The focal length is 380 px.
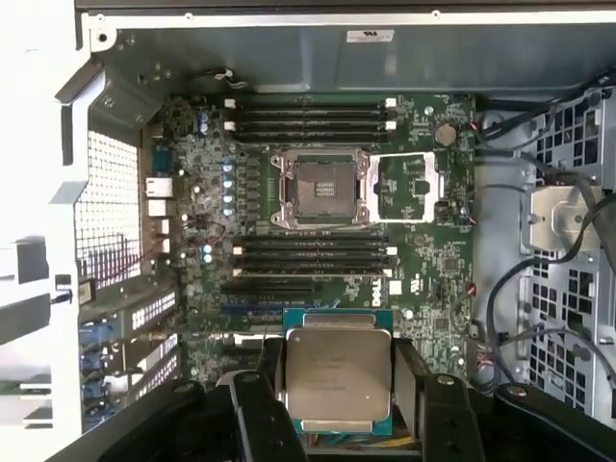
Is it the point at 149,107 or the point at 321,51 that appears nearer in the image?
the point at 321,51

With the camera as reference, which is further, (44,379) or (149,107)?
(44,379)

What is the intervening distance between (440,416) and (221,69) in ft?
0.975

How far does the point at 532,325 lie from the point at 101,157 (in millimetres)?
410

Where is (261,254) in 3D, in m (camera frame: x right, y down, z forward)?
(-0.045, 0.018, 0.362)

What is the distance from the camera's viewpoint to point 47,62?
0.708 feet

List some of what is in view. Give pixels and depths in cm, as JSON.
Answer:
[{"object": "green motherboard", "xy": [433, 270], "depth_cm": 36.8}, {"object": "cpu", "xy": [337, 373], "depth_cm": 15.5}]

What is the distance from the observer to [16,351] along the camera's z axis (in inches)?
15.56

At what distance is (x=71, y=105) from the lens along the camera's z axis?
9.05 inches

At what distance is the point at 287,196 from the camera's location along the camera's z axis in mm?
363

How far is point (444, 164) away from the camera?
1.185 ft

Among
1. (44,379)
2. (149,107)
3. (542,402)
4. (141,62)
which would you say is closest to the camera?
(542,402)

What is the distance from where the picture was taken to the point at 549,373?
0.346 meters

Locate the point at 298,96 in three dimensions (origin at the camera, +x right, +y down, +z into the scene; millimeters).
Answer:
(-10, -131, 359)

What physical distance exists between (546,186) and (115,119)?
324mm

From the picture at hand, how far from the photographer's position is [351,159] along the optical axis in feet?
1.181

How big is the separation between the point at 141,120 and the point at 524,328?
1.332 ft

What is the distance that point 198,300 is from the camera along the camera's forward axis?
1.219ft
